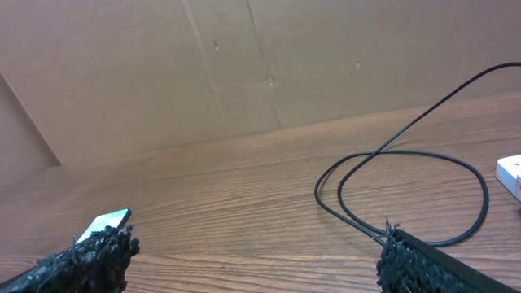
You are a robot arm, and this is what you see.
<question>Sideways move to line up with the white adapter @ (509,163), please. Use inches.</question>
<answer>Right: 11.2 in.</answer>
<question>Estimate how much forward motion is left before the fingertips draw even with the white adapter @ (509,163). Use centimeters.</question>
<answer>Roughly 19.2 cm.</answer>
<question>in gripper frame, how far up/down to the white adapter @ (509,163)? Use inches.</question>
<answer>Down: 2.8 in.</answer>
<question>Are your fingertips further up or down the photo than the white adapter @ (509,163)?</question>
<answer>Down.</answer>
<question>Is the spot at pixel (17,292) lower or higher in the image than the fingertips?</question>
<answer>Lower.</answer>
